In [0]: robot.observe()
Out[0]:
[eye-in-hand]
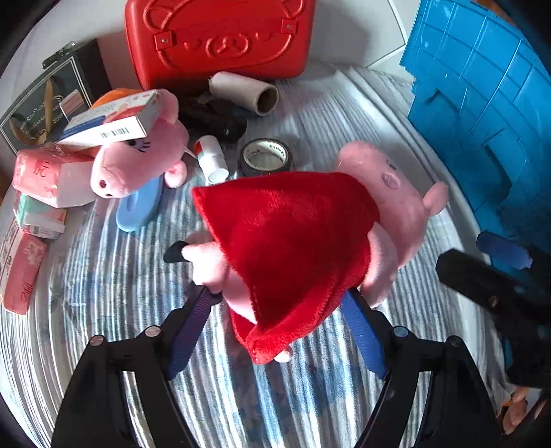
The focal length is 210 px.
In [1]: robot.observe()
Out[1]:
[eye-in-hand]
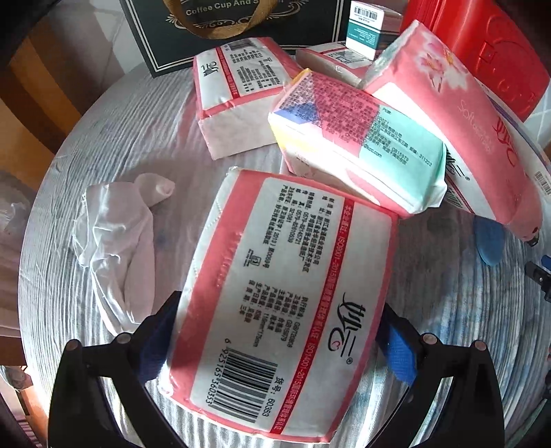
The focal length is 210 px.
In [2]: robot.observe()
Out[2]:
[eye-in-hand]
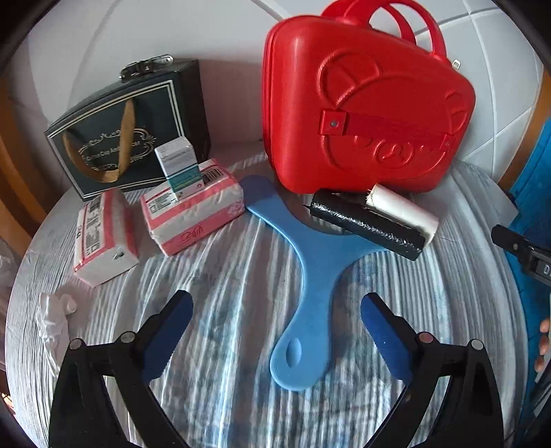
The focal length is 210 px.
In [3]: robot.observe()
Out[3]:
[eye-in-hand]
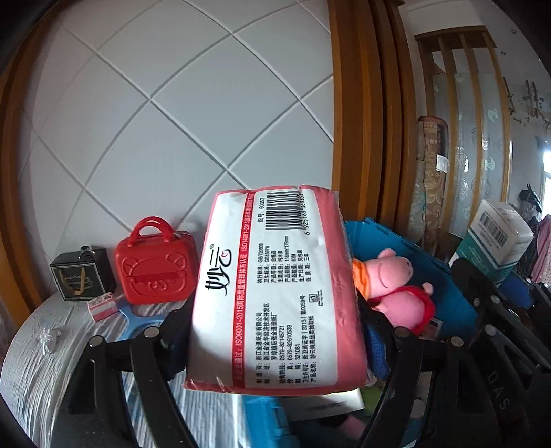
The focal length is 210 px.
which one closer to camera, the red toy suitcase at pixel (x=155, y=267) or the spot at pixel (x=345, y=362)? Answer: The spot at pixel (x=345, y=362).
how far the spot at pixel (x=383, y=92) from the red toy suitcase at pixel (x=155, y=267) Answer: About 1.147 meters.
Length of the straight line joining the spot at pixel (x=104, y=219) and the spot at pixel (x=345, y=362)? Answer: About 0.883 meters.
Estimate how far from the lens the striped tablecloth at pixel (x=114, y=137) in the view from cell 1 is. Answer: About 0.175 meters.
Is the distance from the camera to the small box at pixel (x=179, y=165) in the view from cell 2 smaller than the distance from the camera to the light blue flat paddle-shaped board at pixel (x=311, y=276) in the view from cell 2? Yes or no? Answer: Yes.
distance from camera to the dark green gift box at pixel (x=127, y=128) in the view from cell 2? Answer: About 0.191 meters.
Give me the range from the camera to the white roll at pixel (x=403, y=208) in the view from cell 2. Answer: About 0.217 meters.
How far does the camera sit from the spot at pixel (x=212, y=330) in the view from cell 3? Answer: About 0.076 meters.
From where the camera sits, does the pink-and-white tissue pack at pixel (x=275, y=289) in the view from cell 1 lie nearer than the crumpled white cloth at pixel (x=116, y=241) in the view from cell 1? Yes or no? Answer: Yes.
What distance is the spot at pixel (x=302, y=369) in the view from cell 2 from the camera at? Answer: About 0.158 meters.
